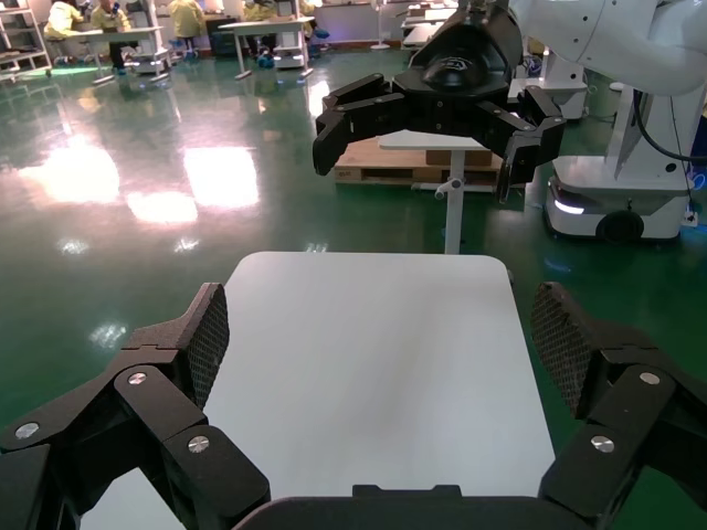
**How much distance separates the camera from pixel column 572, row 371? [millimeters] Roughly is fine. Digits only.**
132

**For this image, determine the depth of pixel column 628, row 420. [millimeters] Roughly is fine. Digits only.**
91

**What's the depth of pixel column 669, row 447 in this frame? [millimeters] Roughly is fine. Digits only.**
102

